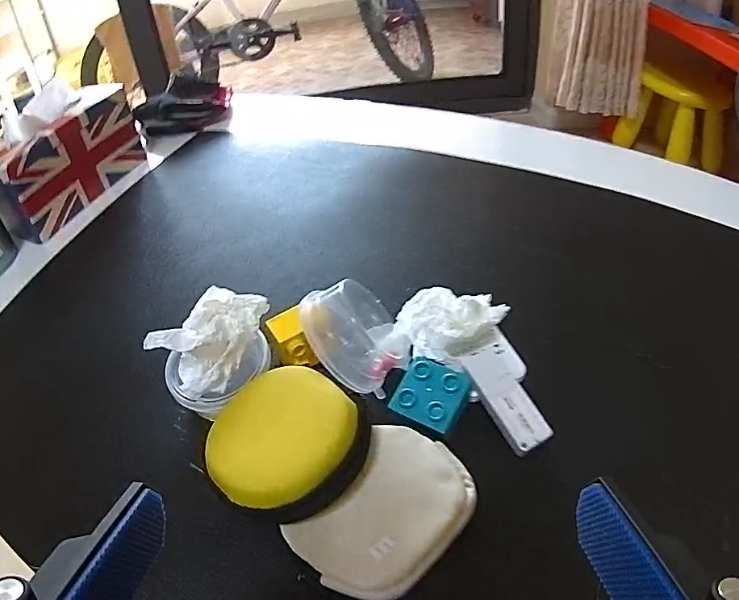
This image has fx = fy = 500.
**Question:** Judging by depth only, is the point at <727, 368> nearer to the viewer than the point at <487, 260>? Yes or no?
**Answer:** yes

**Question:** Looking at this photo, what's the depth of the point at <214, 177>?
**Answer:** ~45.7 centimeters

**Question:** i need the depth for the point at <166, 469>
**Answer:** ~24.1 centimeters

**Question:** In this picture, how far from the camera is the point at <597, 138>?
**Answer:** ~135.0 centimeters

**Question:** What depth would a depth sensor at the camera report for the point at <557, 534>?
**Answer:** ~19.9 centimeters

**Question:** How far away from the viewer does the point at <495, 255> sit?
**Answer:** ~33.8 centimeters

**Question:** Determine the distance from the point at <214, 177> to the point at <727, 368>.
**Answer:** ~45.4 centimeters

